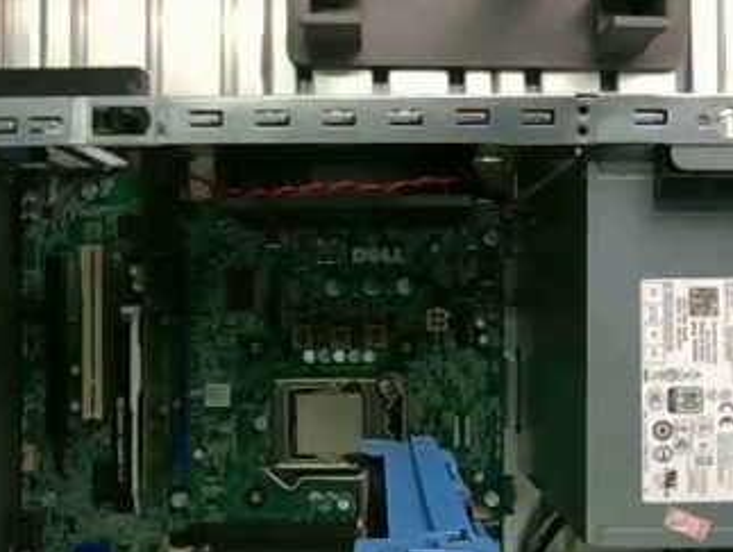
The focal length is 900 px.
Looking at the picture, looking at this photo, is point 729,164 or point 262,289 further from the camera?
point 262,289

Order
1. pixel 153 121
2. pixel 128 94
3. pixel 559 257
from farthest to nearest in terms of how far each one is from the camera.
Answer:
pixel 559 257 → pixel 128 94 → pixel 153 121

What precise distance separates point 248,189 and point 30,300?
194mm

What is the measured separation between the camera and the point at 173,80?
0.468 meters

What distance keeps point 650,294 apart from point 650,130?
56 millimetres

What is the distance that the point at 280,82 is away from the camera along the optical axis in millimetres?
468

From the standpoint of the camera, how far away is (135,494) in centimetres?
37.9

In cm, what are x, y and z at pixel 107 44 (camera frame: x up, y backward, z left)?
(12.0, -46.9, 13.4)

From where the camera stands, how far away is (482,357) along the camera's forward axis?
45.1cm

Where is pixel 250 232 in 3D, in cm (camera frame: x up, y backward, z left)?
(2.1, -45.3, 5.8)

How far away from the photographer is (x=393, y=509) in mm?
184

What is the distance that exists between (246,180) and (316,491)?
0.196 m

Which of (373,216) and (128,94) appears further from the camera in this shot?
(373,216)

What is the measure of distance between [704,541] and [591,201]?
0.125 meters

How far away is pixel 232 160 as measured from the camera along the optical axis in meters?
0.315

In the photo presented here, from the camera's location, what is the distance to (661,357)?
0.310 meters

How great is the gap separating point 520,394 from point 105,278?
0.709 ft

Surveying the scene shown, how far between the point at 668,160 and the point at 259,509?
0.265 metres

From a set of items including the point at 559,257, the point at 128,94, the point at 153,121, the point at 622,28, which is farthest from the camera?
the point at 622,28

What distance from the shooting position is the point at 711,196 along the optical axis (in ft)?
1.017

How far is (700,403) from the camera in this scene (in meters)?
0.309

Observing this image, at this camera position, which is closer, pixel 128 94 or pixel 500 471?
pixel 128 94

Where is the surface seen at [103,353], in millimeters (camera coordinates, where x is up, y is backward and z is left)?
(-38, -442, 129)
